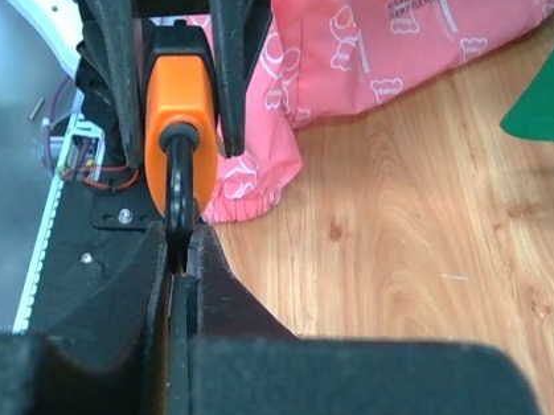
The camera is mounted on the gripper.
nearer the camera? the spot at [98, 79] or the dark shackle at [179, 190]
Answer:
the dark shackle at [179, 190]
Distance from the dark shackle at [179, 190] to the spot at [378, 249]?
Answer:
about 15.5 in
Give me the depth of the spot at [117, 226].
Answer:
about 20.1 in
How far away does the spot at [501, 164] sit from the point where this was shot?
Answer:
about 22.1 in
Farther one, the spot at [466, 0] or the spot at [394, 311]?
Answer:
the spot at [466, 0]
